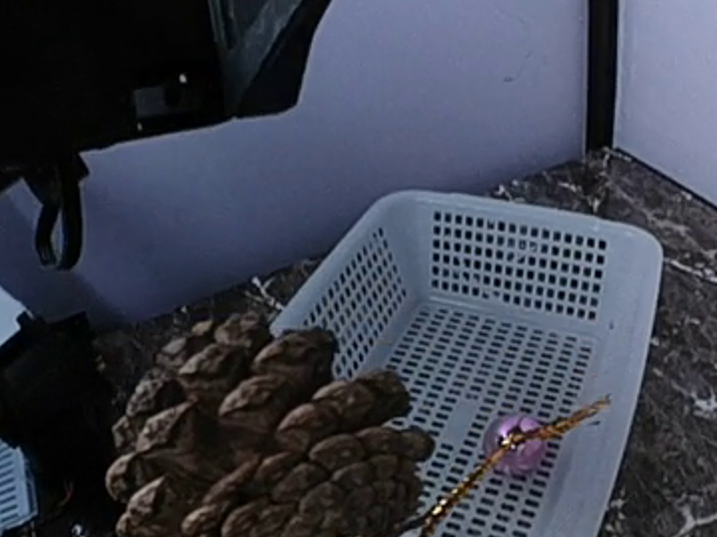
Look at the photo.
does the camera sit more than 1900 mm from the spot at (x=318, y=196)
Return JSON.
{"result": false}
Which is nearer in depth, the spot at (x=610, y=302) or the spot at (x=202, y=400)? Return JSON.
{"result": "spot at (x=202, y=400)"}
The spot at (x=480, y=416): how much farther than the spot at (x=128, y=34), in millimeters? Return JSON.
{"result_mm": 367}
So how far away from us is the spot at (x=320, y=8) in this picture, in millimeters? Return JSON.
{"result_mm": 147}
